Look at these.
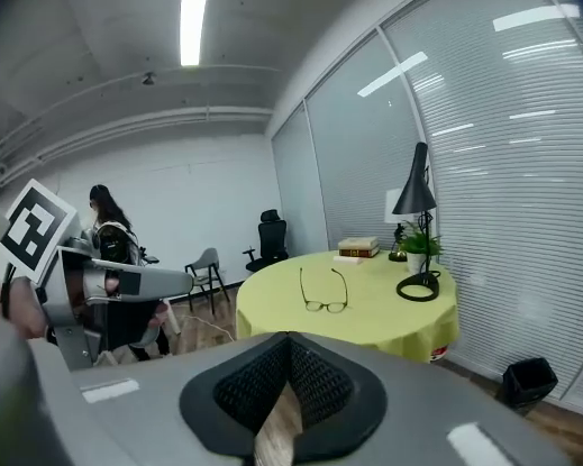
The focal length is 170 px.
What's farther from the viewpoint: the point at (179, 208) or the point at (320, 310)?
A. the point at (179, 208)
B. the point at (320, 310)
A
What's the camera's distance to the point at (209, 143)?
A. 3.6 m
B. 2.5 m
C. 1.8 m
B
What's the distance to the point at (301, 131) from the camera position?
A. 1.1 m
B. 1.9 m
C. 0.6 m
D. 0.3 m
B
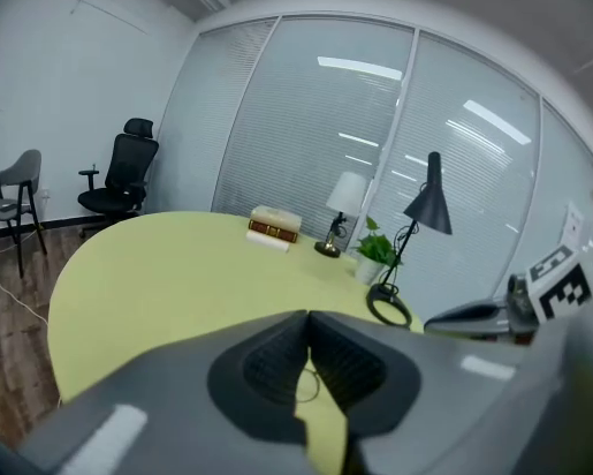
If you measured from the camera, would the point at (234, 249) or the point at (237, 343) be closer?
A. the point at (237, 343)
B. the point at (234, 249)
A
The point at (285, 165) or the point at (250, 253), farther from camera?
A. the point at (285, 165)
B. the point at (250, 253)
A
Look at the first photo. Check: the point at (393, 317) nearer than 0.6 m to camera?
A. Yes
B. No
A
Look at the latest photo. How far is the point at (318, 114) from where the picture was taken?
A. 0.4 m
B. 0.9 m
B
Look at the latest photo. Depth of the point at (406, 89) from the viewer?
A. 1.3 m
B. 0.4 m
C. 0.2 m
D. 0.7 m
D
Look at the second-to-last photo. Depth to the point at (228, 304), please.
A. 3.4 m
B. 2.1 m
B
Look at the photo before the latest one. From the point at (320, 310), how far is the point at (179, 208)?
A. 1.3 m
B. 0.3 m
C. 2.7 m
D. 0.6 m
C
